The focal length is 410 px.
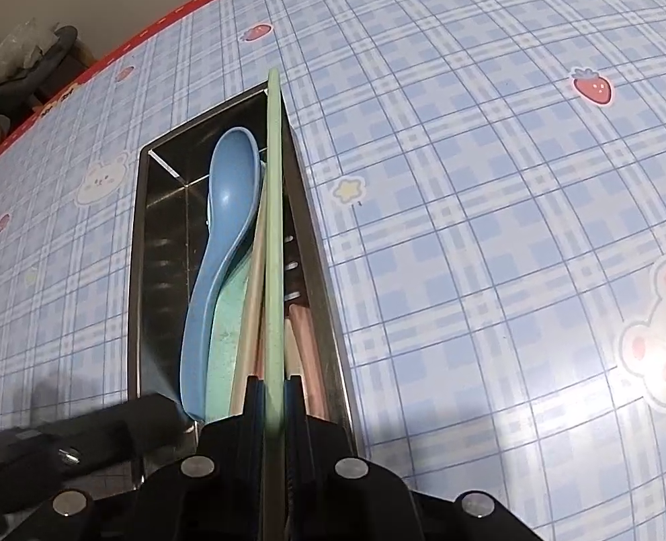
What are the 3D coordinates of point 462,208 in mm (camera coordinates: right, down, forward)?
(61, -29, 188)

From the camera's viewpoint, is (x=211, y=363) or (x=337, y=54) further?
(x=337, y=54)

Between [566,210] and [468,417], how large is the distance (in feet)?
0.337

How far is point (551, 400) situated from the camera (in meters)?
0.141

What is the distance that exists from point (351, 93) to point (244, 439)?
8.62 inches

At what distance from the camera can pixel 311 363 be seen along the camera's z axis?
15.6 centimetres

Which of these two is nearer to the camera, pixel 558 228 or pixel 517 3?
pixel 558 228

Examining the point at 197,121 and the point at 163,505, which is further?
the point at 197,121

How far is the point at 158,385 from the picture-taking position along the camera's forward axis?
0.556ft

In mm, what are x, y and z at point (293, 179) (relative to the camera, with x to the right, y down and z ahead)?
(-17, -40, 176)

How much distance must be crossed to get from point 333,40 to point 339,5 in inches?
2.20

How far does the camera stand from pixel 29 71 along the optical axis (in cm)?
75.8

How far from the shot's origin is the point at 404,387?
0.163 meters

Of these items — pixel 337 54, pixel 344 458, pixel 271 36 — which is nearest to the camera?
pixel 344 458

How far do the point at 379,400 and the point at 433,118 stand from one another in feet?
0.491

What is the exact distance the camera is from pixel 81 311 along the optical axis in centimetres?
24.8

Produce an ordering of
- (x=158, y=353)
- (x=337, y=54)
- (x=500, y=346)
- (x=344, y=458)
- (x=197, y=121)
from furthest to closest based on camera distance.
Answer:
(x=337, y=54), (x=197, y=121), (x=158, y=353), (x=500, y=346), (x=344, y=458)

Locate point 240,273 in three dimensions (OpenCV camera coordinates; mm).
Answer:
(-43, 1, 187)

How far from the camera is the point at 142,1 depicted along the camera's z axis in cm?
93.0

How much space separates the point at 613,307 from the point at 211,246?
0.188 metres

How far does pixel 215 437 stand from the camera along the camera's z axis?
86 mm

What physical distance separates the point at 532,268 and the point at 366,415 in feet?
0.309

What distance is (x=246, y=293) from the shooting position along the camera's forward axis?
178mm
